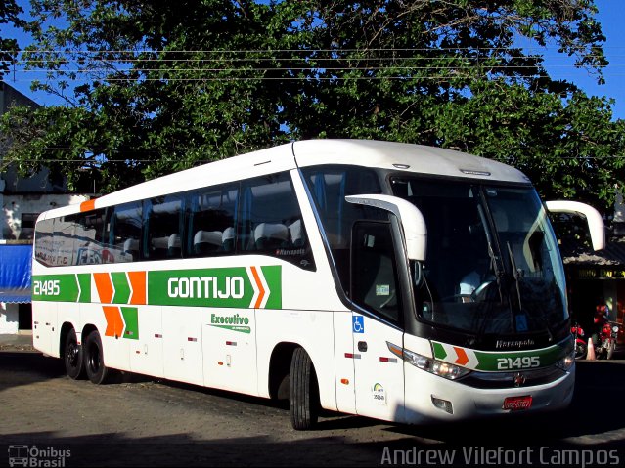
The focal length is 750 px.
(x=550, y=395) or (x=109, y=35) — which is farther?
(x=109, y=35)

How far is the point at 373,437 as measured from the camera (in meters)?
8.98

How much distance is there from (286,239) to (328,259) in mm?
945

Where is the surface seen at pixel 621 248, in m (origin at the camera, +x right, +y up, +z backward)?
(10.30, -0.49, -25.02)

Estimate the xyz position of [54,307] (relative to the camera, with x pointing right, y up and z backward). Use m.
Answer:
(-5.65, -1.60, -16.43)

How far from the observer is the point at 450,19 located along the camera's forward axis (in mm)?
22591

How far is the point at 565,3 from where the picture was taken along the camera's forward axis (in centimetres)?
2076

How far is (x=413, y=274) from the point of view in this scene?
7.90m

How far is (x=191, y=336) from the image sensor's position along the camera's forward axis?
1163 centimetres

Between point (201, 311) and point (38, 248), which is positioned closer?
point (201, 311)

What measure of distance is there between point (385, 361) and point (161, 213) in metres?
5.93

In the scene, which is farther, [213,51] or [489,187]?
[213,51]

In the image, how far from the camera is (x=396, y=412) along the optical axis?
7.94 m

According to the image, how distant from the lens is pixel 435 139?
2103cm

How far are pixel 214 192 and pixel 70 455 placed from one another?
444 centimetres

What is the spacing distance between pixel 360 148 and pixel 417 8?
14.2 meters

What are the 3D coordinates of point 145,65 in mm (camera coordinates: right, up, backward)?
(-4865, 4894, -21847)

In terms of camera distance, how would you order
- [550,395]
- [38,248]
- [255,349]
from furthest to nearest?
[38,248]
[255,349]
[550,395]

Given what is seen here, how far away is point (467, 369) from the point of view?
7741 millimetres

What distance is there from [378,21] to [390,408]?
16691 millimetres

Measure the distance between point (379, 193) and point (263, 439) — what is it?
3222 millimetres

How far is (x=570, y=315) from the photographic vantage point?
29.0 ft

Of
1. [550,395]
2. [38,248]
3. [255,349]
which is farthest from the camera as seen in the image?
[38,248]
